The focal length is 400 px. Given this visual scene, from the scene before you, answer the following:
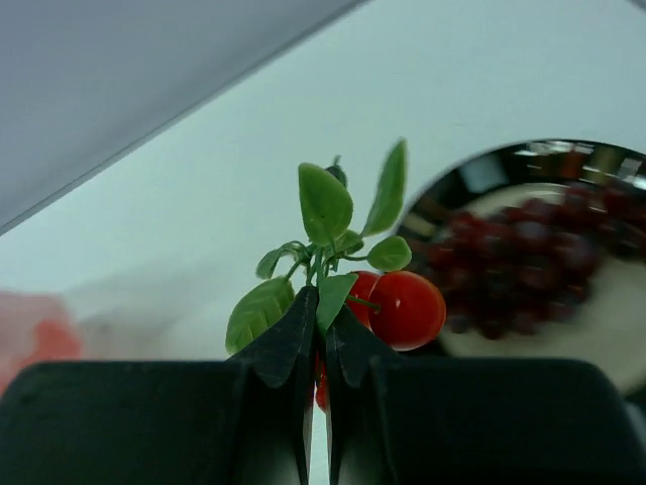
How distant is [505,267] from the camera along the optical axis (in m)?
0.253

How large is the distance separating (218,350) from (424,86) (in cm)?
32.7

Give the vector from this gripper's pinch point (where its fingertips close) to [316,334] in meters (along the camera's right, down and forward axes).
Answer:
(-0.001, 0.004, -0.045)

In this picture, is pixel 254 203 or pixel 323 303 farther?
pixel 254 203

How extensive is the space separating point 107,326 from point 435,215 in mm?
381

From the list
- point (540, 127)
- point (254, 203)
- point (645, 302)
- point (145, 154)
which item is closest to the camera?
point (645, 302)

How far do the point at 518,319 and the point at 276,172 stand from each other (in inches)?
11.05

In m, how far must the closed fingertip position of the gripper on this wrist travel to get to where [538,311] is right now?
0.177

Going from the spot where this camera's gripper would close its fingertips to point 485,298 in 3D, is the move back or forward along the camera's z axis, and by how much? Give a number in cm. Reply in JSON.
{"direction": "forward", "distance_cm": 11.2}

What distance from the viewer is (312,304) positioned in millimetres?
116

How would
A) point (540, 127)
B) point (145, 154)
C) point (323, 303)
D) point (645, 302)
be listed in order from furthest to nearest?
point (145, 154) → point (540, 127) → point (645, 302) → point (323, 303)

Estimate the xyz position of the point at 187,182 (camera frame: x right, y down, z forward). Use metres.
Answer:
(-0.164, -0.073, 0.494)

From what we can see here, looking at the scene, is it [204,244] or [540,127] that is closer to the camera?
[540,127]

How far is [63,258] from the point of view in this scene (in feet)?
1.776

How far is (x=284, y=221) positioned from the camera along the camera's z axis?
0.405 metres

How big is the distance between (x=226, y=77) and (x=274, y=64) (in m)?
0.077

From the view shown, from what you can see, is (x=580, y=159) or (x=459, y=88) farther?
(x=459, y=88)

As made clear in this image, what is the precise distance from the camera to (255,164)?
1.488 ft

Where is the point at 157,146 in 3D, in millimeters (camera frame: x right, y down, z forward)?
(-225, -132, 551)

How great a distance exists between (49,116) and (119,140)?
0.091 m

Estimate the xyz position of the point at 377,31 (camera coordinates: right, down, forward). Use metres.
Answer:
(0.067, -0.242, 0.458)

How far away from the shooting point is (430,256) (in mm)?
273

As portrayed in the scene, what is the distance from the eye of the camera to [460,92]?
375 millimetres

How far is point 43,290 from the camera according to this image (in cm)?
53.0

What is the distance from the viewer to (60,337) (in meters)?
0.477

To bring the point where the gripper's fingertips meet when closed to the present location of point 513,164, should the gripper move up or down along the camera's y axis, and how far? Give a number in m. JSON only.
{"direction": "up", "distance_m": 0.078}

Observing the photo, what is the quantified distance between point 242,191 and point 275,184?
4.2 centimetres
